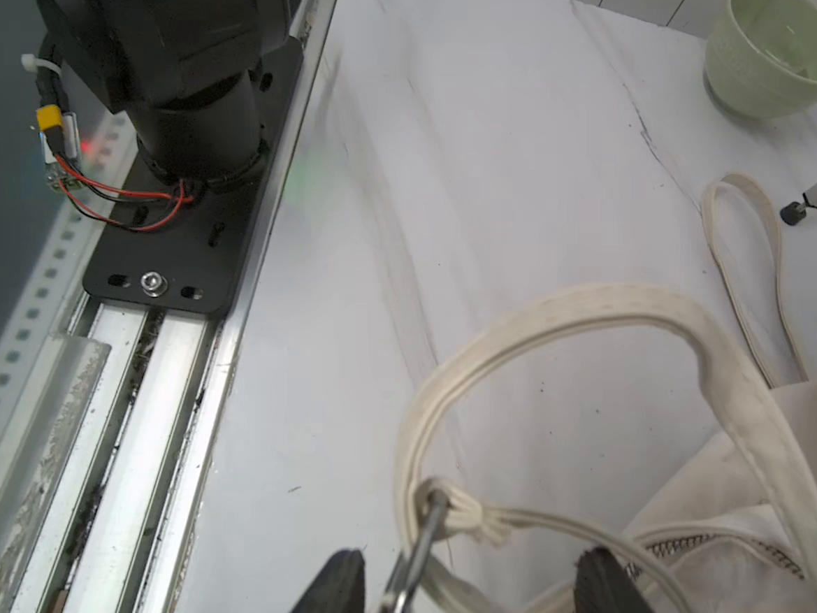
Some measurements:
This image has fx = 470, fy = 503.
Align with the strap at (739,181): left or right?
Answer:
Right
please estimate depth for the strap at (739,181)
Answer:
15.1 inches
